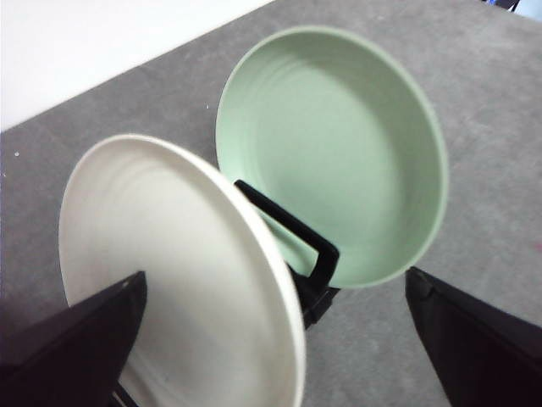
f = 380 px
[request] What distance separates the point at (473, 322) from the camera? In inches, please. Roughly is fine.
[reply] The camera is 4 in from the point at (473, 322).
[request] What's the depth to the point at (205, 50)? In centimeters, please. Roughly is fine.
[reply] Approximately 60 cm.
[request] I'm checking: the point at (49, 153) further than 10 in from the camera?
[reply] Yep.
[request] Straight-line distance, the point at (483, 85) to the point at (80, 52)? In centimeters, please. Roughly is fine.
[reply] Straight line: 54 cm.
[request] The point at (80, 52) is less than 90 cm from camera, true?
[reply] Yep.
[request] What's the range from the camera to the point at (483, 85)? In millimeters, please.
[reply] I'd say 554 mm.
